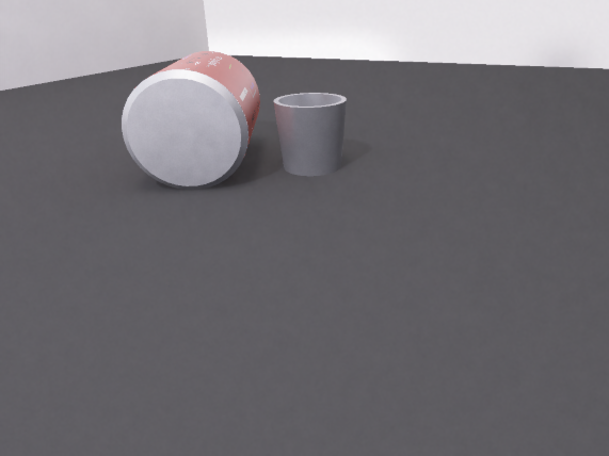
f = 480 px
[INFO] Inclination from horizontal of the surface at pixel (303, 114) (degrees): 86
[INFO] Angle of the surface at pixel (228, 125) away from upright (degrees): 0
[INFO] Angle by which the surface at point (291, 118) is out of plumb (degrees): 5
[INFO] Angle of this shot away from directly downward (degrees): 64
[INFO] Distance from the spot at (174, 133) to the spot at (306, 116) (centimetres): 8.0
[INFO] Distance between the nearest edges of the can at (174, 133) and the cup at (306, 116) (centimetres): 1.5
